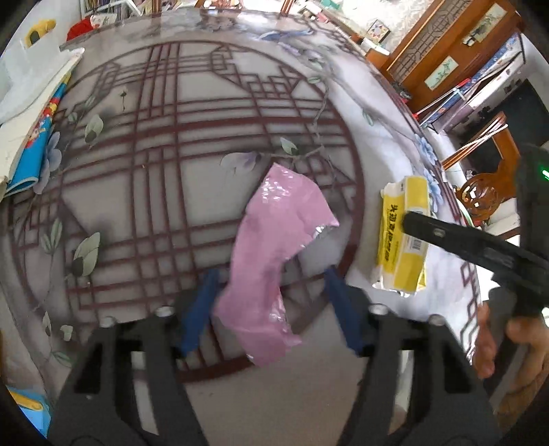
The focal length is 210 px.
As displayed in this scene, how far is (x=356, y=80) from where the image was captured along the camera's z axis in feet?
1.005

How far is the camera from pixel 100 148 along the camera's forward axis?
0.146 metres

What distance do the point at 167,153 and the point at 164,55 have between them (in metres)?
0.193

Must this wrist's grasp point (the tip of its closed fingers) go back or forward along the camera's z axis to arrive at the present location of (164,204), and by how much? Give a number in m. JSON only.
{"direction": "forward", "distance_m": 0.020}

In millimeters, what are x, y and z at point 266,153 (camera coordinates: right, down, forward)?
(-6, -58, 192)

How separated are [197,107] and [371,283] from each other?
248 mm

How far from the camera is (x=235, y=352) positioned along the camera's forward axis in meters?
0.129

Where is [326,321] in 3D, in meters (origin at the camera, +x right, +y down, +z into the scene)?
(0.044, 0.087, 0.154)

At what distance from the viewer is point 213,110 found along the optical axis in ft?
0.635

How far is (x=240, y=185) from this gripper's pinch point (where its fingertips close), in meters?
0.078

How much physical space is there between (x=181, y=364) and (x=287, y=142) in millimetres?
217

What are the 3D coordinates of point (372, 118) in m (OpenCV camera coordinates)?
(0.150, -0.147, 0.270)

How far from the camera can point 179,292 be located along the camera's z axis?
13.3cm

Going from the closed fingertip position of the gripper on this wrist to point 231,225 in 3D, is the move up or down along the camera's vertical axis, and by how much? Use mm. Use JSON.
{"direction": "up", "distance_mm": 27}

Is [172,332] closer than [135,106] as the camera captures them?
Yes

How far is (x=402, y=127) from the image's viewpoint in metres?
0.296

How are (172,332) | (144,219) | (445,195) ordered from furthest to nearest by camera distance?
(445,195)
(144,219)
(172,332)

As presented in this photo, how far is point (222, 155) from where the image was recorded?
0.179m

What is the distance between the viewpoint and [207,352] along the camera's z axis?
123 millimetres

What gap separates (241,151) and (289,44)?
0.286 m

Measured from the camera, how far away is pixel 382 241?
0.610 ft

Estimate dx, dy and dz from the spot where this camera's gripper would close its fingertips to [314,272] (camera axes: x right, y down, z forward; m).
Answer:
(0.034, 0.012, 0.035)

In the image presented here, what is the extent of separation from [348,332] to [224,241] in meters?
0.109

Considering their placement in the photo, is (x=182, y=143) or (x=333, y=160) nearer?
(x=182, y=143)

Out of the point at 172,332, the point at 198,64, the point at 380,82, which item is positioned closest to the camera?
the point at 172,332

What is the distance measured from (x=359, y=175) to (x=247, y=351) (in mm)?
201

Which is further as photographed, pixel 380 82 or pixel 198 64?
pixel 380 82
